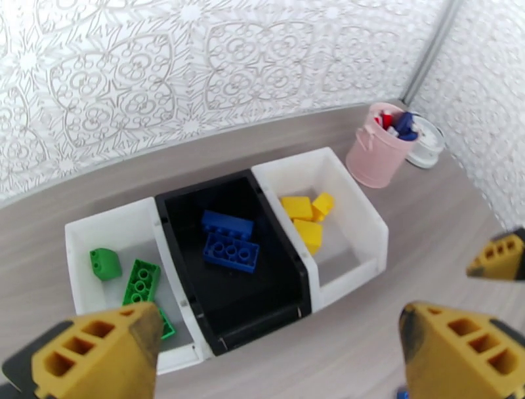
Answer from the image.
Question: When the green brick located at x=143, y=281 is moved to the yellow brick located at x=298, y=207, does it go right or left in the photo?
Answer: right

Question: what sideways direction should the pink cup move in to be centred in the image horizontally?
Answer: left

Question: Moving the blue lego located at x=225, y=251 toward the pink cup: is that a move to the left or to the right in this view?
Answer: right

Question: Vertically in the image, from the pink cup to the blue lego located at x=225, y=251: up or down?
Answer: down

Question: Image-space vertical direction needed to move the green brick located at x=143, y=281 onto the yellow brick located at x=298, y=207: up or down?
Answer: up

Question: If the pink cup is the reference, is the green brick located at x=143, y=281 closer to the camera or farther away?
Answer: closer

